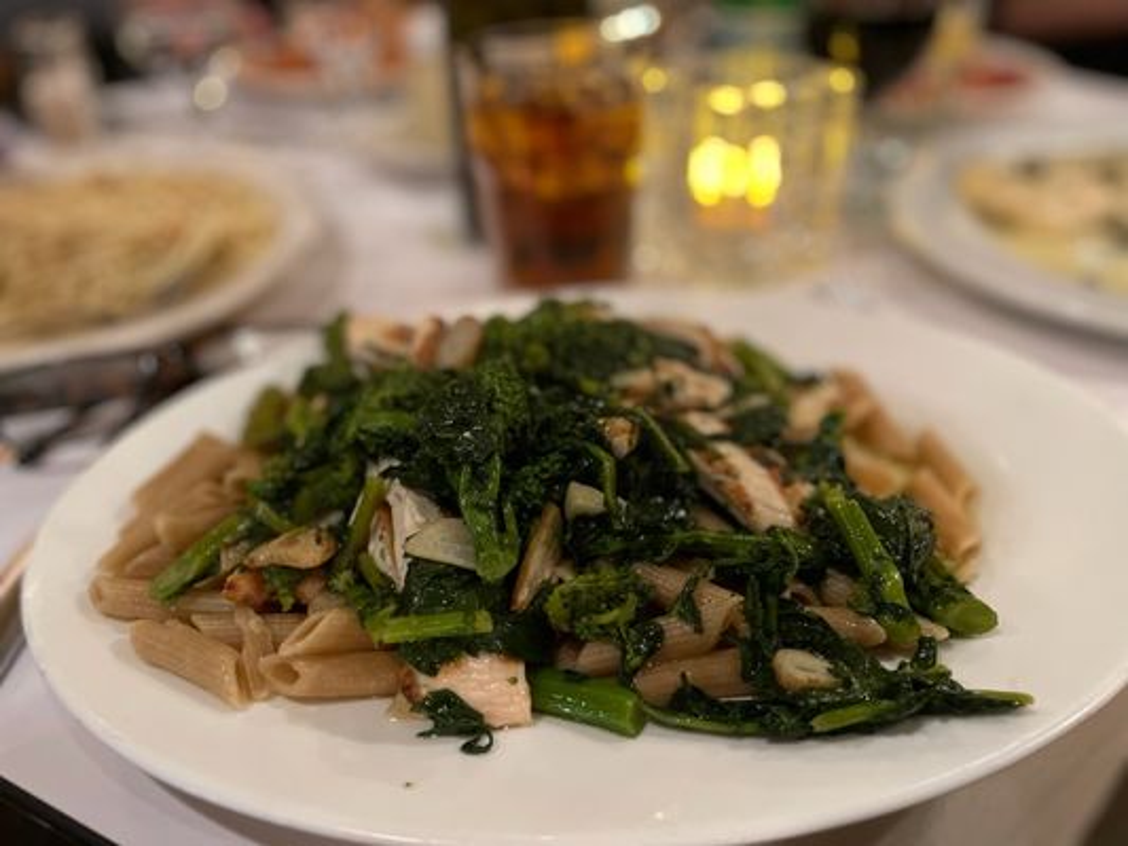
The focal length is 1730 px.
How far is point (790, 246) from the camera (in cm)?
82.6
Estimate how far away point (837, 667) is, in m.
0.482
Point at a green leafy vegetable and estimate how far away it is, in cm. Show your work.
Pixel: (456, 722)
Opposite edges: (424, 699), (492, 747)
Apparent size = √((492 − 424)² + (747 − 699)²) = 83 px
True size ≈ 2.3 cm
Distance = focal length × true size ÷ apparent size = 1730 × 2.3 ÷ 83 = 47.9 cm
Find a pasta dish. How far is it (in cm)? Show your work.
Pixel: (559, 536)
Opposite edges: (128, 523), (972, 548)
Apparent size = √((972 − 128)² + (548 − 523)²) = 844 px
True size ≈ 25.3 cm
Distance = focal length × true size ÷ apparent size = 1730 × 25.3 ÷ 844 = 51.9 cm
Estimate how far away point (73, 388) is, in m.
0.672
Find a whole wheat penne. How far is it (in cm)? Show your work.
Pixel: (333, 675)
Opposite edges: (265, 675), (398, 673)
Apparent size = √((398 − 265)² + (675 − 673)²) = 133 px
True size ≈ 3.8 cm
Distance = focal length × true size ÷ apparent size = 1730 × 3.8 ÷ 133 = 49.4 cm
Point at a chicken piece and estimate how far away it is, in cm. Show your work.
Pixel: (479, 688)
Opposite edges: (401, 675), (530, 696)
Apparent size = √((530 − 401)² + (696 − 675)²) = 131 px
True size ≈ 3.6 cm
Distance = focal length × true size ÷ apparent size = 1730 × 3.6 ÷ 131 = 47.5 cm
